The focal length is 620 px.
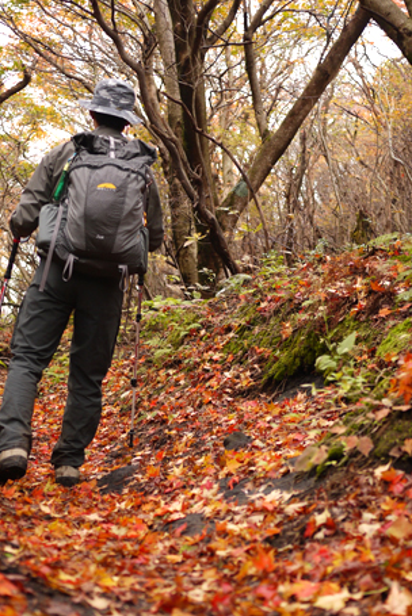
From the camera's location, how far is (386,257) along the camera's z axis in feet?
18.5

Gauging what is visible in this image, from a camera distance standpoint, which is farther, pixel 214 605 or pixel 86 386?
pixel 86 386

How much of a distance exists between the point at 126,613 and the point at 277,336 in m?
3.92

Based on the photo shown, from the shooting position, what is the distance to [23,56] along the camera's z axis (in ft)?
49.2

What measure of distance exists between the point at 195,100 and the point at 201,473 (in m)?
6.55

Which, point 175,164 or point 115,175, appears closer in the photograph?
point 115,175

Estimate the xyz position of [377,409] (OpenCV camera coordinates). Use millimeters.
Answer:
(955, 567, 3400)

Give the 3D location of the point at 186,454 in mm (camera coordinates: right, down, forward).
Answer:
(-153, 1144, 4784)

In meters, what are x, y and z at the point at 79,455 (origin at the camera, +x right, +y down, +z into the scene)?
(-0.95, 1.11, 4.63)

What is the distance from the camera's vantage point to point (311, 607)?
2.18 m

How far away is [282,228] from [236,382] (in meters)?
5.26

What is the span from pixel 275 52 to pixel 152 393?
13.3 metres

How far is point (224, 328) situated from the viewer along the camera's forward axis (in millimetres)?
7127

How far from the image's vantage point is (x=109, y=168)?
443 cm

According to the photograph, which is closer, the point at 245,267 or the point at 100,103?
the point at 100,103

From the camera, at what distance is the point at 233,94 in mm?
17139

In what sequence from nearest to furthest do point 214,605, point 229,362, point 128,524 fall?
1. point 214,605
2. point 128,524
3. point 229,362

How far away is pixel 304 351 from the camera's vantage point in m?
5.23

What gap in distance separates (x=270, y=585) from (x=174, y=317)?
6235 mm

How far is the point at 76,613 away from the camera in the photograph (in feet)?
6.59

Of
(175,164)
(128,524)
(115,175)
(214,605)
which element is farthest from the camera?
(175,164)

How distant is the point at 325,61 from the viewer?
842 centimetres

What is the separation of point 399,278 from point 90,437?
2.70 m
